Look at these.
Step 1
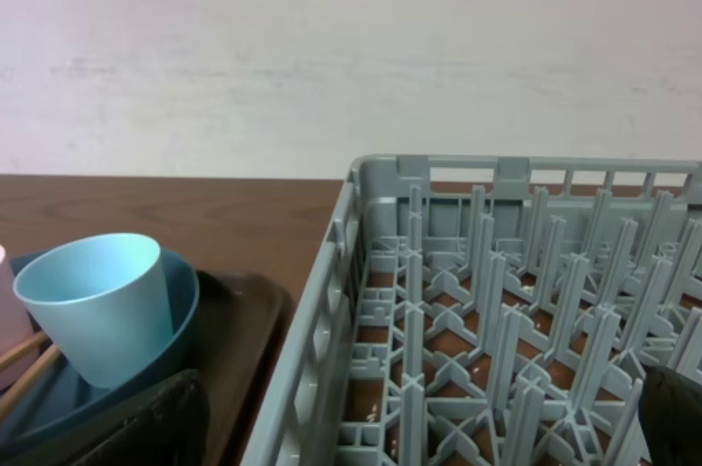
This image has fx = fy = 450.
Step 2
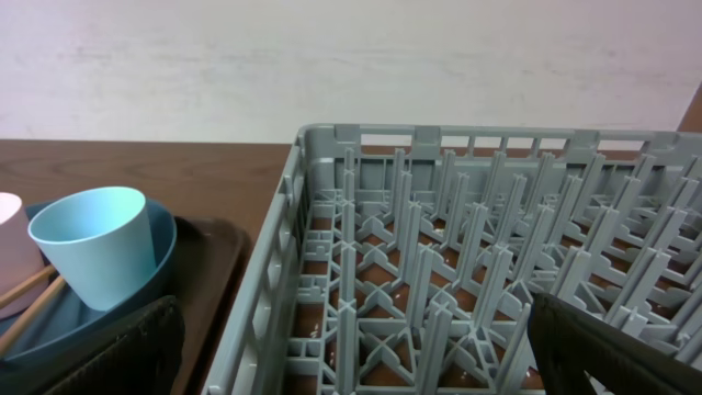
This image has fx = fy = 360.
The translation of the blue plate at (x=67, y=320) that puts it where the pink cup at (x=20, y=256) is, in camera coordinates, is 2.7 centimeters to the left, 5.4 centimeters up and 1.2 centimeters back.
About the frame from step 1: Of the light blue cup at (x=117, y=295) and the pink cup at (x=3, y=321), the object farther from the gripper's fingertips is the pink cup.
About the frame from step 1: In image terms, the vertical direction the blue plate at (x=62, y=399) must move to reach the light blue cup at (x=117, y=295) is up.
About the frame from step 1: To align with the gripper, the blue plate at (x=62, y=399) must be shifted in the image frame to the right.
